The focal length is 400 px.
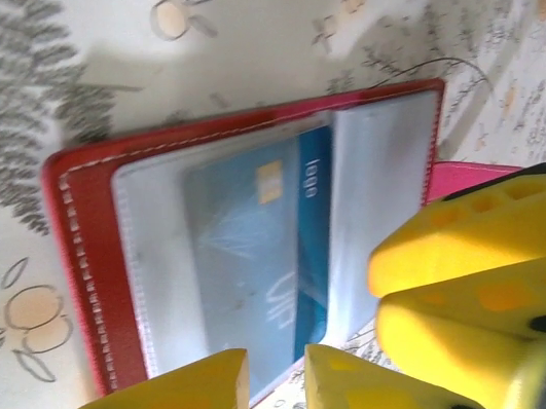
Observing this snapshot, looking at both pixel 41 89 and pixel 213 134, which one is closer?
pixel 41 89

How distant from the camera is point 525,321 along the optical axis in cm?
7.6

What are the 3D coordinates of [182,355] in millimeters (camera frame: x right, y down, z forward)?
(-24, 40, 105)

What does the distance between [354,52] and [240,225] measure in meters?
0.069

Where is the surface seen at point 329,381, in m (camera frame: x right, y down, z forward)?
(0.010, 0.032, 0.071)

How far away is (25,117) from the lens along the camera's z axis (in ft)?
0.235

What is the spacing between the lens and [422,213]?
0.133 m

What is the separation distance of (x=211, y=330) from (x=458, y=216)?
84mm

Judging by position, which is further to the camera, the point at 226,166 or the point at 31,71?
the point at 226,166

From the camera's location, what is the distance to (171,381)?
2.87 inches

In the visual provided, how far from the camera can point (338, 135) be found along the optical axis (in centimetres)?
12.5

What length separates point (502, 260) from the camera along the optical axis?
0.390ft

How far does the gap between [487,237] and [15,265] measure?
0.395 feet

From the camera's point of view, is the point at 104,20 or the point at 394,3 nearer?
the point at 104,20

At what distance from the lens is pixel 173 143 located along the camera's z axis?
0.089 meters

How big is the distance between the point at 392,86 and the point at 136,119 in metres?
0.102

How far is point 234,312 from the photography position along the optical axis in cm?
11.4

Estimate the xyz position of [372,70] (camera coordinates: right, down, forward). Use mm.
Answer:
(35, -47, 141)

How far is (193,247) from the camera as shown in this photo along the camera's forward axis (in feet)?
0.318

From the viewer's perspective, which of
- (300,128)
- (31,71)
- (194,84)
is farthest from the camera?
(300,128)

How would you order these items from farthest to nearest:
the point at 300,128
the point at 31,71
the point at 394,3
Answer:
the point at 394,3 → the point at 300,128 → the point at 31,71

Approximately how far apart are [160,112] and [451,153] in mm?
172
